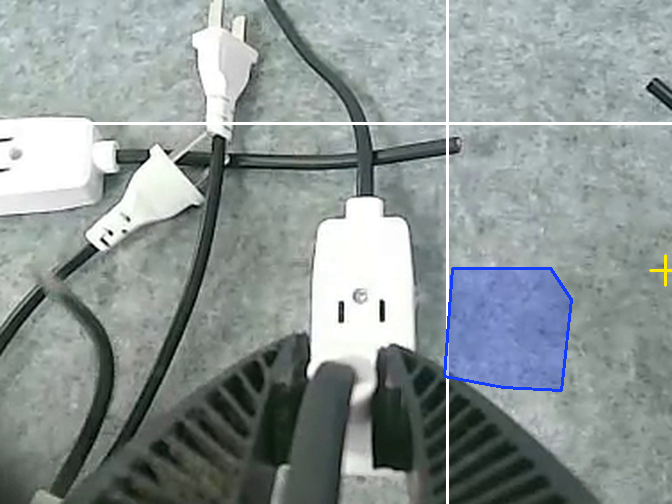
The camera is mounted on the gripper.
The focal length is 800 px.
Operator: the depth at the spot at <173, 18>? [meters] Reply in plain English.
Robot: Around 0.317 m.
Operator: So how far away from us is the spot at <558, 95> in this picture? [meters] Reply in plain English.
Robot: Its depth is about 0.265 m.
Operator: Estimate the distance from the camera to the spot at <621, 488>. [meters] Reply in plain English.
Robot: Roughly 0.222 m.
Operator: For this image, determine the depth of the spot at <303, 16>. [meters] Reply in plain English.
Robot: Depth: 0.303 m.
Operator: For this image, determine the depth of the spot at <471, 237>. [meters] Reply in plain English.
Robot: That's 0.255 m.
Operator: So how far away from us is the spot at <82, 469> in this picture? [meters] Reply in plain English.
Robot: Looks like 0.261 m.
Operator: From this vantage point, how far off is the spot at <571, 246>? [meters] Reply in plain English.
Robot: It's roughly 0.247 m from the lens.
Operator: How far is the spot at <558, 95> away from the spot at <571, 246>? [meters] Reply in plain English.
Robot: My estimate is 0.055 m.
